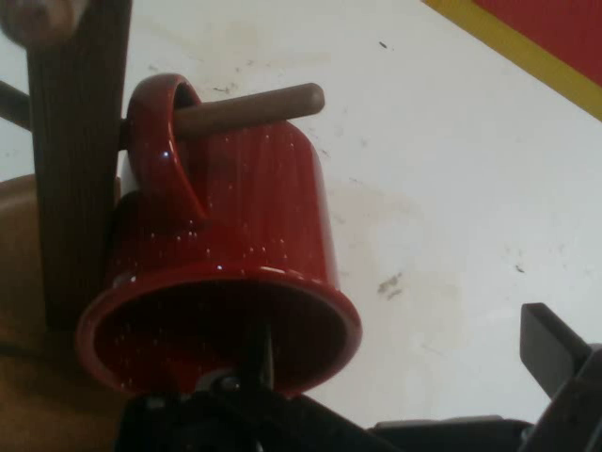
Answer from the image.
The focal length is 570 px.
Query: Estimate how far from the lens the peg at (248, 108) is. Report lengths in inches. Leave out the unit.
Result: 6.6
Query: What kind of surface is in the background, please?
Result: A scuffed, mostly white surface
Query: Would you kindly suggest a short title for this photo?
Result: Cup hanging on a wooden rack
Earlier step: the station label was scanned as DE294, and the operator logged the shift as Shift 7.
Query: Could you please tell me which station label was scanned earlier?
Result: The station label scanned earlier was DE294.
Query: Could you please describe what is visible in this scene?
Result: A shiny red mug with small light speckles hangs by its handle from a wooden peg, with its open rim facing the camera. The peg belongs to a dark wooden stand on the left, and dark gripper parts show along the bottom edge. Behind them is a scuffed white surface with a yellow and red area in the upper right corner.
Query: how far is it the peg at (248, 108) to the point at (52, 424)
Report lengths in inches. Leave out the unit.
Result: 6.8
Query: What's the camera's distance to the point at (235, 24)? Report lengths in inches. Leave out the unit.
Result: 17.8
